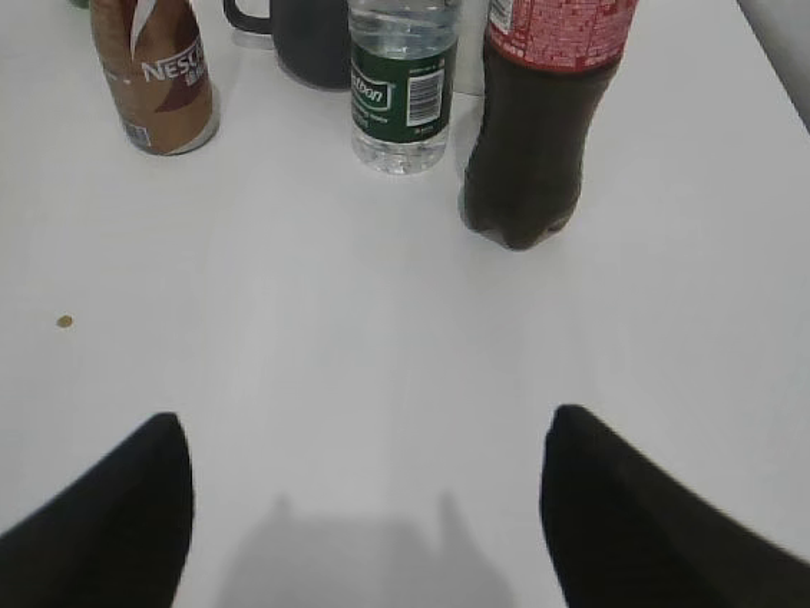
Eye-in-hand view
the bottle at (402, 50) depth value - 34.2 cm
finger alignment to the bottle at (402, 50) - right: 2.0 cm, then up: 5.0 cm
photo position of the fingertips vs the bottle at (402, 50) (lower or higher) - lower
